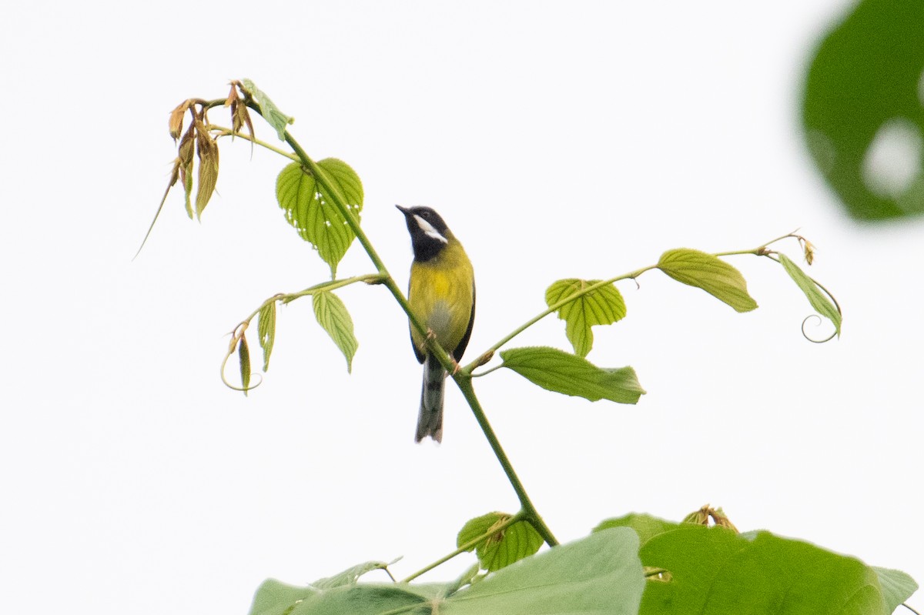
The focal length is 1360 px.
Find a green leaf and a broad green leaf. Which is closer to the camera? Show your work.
Green leaf: pixel (562, 582), depth ~ 57.7 cm
Broad green leaf: pixel (573, 374), depth ~ 77.6 cm
Compare the depths: 57.7 < 77.6
Answer: green leaf
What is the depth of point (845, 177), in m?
0.509
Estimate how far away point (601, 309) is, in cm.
89.7
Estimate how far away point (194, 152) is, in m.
0.757
